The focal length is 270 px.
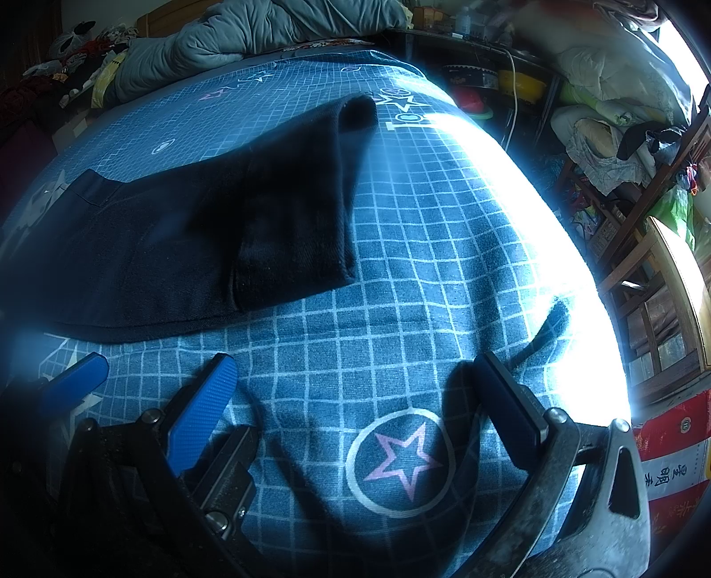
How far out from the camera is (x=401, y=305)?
10.2 centimetres

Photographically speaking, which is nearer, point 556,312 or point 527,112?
point 556,312

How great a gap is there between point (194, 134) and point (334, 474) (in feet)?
1.096

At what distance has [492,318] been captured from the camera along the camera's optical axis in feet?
0.329

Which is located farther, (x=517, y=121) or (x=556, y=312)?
(x=517, y=121)

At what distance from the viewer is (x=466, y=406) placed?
8.4 centimetres

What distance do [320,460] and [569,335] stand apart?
0.109 meters

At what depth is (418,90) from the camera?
0.264 meters

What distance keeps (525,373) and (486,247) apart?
58 millimetres

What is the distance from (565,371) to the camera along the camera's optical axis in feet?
0.268

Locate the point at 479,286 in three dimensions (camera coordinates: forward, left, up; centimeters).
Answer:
(10.8, -5.5, -0.3)

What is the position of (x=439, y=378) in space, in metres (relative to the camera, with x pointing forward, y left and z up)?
(0.089, -0.032, -0.034)

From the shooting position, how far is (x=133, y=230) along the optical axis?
135 millimetres

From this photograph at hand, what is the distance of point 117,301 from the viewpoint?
0.353ft

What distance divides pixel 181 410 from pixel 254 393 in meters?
0.030

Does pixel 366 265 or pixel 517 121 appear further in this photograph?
pixel 517 121

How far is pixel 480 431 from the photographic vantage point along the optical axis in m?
0.077
